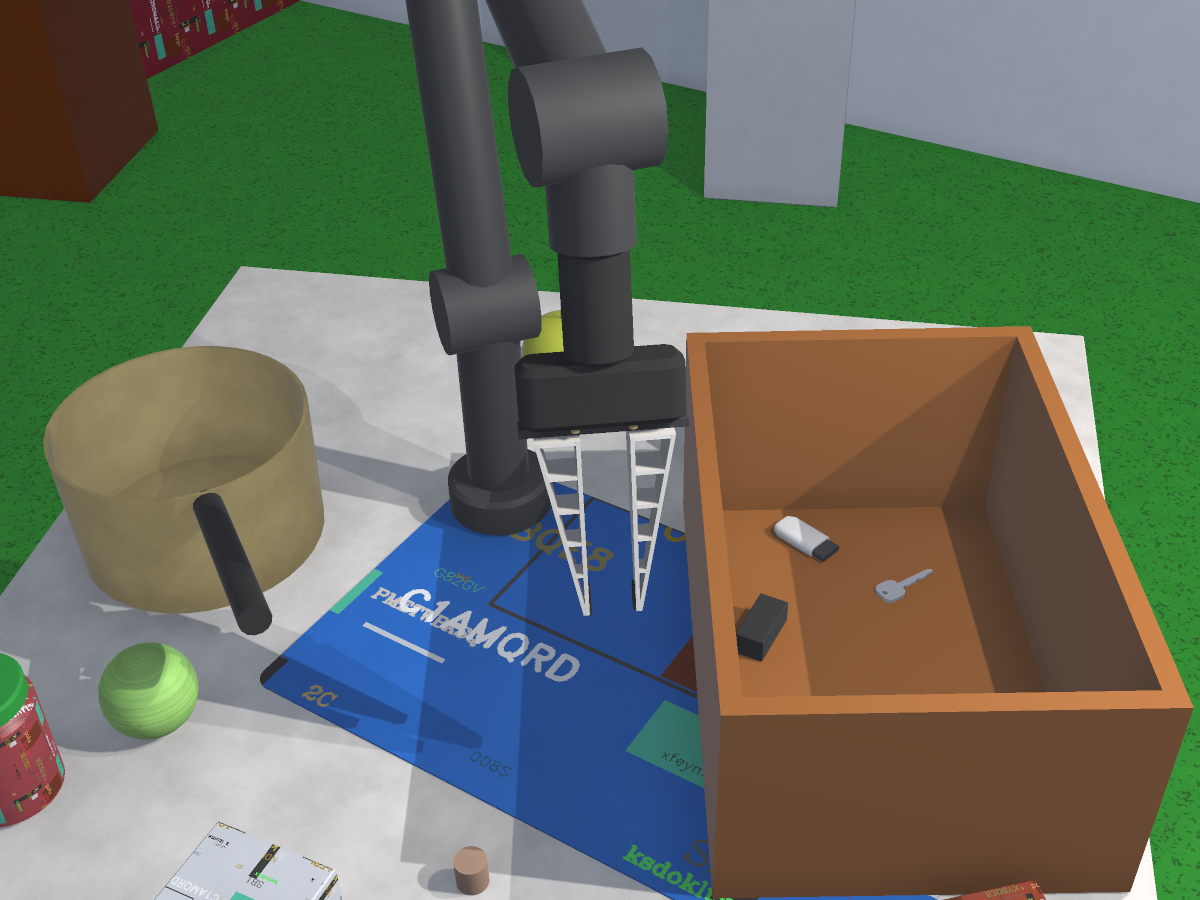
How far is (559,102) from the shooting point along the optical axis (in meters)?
0.74

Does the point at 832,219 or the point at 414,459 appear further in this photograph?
the point at 832,219

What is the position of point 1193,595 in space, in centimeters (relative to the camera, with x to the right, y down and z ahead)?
(91.4, 22.4, 222.9)

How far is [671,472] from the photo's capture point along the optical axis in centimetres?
123.8

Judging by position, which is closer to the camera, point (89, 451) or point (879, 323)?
point (89, 451)

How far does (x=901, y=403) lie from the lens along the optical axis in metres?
1.12

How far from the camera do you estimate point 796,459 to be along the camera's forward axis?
1157 millimetres

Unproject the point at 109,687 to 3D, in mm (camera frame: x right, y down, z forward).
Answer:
(-332, 161, 981)

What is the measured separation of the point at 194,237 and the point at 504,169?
0.72 meters

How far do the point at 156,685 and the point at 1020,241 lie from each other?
248.5 cm

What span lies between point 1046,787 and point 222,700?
57.0 centimetres

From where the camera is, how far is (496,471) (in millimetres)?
1153

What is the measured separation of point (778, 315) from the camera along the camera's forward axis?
4.678 ft

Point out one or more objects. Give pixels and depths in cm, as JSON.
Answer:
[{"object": "ball", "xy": [148, 690], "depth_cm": 97.7}, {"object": "block", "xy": [761, 626], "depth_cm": 105.7}]

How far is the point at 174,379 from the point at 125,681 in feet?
1.04

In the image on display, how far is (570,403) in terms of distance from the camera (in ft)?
2.71

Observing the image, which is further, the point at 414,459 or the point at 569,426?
the point at 414,459

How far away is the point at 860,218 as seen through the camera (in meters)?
3.17
